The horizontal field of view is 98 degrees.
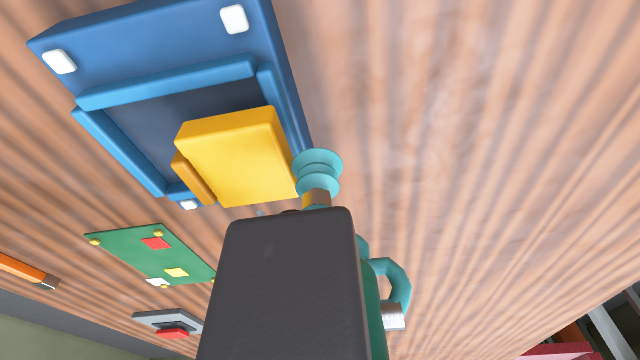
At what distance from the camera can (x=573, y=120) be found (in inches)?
7.78

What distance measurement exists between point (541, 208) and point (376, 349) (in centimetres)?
28.8

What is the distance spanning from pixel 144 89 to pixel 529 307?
0.64 m

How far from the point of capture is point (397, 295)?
8.7 cm

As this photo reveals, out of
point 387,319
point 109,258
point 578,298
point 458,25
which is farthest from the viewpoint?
point 578,298

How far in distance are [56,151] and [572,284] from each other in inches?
25.23

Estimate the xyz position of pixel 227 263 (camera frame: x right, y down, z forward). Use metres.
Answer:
(-0.021, 0.019, 0.062)

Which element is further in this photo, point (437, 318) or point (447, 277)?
point (437, 318)

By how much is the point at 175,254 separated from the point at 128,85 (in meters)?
0.24

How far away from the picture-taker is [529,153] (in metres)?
0.22

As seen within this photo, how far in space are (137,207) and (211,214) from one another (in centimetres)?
6.6

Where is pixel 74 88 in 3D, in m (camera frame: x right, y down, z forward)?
(-0.125, -0.046, 0.142)

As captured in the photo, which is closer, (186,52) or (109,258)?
(186,52)

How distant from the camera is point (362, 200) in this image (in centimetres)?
26.1

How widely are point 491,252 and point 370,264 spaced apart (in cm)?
31.8

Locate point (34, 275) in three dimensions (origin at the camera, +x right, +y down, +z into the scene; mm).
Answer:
(-351, 117, 345)

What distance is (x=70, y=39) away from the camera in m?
0.12

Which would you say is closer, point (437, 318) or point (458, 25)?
point (458, 25)

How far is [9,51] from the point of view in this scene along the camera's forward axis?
0.510ft

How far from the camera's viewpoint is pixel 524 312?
0.52 m

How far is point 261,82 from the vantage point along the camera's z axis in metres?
0.13

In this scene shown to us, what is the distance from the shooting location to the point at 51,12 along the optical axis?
0.14m

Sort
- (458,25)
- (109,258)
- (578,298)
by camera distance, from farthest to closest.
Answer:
(578,298), (109,258), (458,25)
